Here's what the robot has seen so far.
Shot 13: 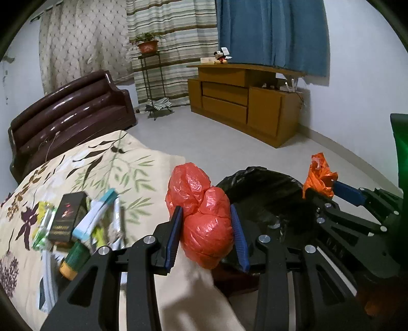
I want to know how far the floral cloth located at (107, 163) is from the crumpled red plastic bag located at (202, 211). 252 mm
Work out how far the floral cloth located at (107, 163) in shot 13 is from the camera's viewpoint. 265 mm
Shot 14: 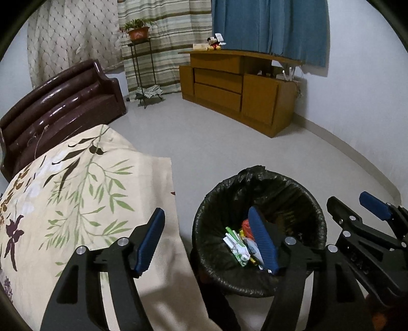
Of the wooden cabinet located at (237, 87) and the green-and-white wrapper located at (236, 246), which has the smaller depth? the green-and-white wrapper
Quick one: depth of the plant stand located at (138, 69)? 1701 mm
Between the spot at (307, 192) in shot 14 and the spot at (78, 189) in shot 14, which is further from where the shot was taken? the spot at (307, 192) in shot 14
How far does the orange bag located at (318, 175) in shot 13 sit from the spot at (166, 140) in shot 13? 1534 mm
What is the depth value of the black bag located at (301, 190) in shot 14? 275 mm
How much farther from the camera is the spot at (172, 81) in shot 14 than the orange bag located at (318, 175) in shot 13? 1867 mm
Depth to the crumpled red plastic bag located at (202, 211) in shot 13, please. 109 mm
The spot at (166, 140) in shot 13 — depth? 1548 mm
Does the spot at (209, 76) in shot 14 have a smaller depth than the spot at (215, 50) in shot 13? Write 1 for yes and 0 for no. 1
